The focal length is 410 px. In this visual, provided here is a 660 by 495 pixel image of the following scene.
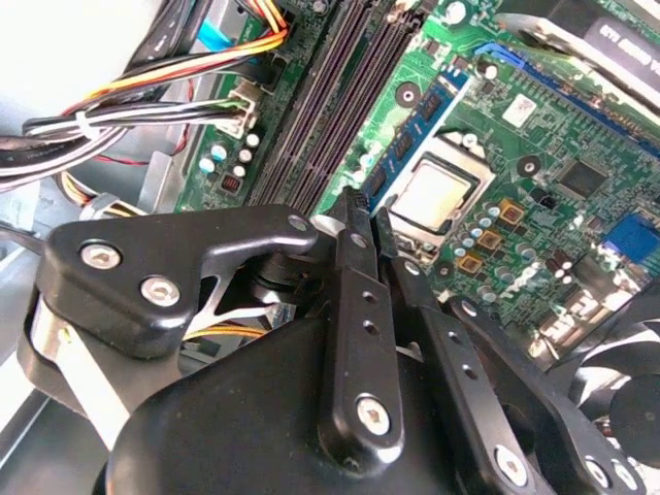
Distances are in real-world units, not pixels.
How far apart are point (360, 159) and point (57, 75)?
0.159m

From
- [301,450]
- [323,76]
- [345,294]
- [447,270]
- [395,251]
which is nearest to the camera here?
[301,450]

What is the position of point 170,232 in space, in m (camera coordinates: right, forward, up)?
(-0.034, 0.089, 0.003)

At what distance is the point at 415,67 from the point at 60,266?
0.169 meters

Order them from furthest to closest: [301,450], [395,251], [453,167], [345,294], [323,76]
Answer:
[453,167] → [323,76] → [395,251] → [345,294] → [301,450]

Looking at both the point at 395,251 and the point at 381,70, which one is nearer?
the point at 395,251

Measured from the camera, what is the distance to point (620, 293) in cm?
21.3

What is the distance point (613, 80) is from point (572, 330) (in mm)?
186

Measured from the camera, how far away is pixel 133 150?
22.4cm

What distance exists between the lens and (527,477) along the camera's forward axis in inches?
2.58

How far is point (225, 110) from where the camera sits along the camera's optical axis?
16.9 cm

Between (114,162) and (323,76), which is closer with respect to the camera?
(323,76)

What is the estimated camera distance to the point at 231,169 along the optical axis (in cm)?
20.8

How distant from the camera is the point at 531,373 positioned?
0.103 m

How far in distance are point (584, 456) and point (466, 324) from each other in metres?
0.040

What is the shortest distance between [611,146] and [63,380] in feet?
0.805

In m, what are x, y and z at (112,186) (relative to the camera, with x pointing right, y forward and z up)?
(-0.125, 0.235, 0.034)

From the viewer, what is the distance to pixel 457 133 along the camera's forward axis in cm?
20.1

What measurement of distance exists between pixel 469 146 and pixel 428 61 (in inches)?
1.84

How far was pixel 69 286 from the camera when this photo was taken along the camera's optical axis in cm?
7.0

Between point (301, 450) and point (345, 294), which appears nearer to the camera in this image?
point (301, 450)

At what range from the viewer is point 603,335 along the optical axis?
0.667 feet

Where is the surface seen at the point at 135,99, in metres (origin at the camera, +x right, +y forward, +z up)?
(-0.072, 0.151, 0.054)
